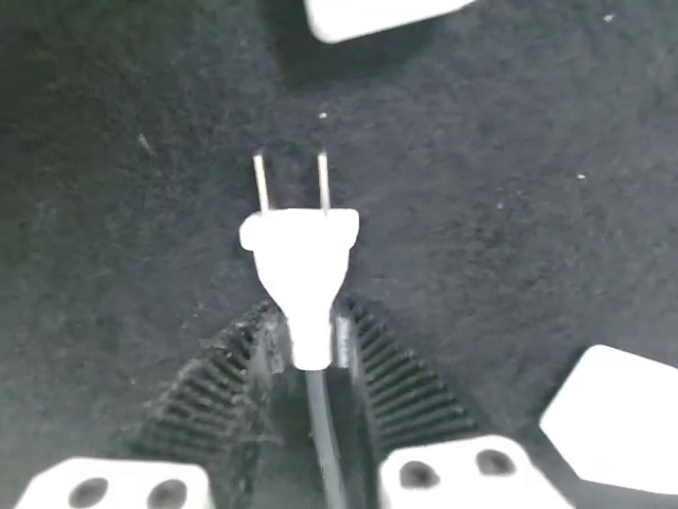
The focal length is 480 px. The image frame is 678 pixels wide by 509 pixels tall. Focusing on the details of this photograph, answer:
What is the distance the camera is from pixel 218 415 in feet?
0.290

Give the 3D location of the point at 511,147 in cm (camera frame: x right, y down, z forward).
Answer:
(4.0, -2.3, 10.8)

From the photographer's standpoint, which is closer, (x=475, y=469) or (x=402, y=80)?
(x=475, y=469)

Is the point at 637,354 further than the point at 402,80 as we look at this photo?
Yes

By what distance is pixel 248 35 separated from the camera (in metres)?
0.095

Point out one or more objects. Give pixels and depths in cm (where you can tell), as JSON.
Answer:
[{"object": "white socket block", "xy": [372, 14]}, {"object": "black table", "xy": [128, 211], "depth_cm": 10.7}]

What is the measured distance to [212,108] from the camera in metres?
0.100

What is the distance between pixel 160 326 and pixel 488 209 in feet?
0.275

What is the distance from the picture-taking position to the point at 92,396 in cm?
12.4

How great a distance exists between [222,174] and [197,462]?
0.058 meters

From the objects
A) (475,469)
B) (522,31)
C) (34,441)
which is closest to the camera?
(475,469)

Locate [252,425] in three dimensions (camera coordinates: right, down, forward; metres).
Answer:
(-0.016, 0.035, 0.094)

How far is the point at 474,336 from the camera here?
127 millimetres

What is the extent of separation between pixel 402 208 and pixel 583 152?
0.140 ft

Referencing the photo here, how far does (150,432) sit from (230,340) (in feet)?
0.091

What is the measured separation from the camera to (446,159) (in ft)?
0.355

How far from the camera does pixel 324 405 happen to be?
0.124 meters

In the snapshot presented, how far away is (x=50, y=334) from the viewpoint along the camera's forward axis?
0.117m
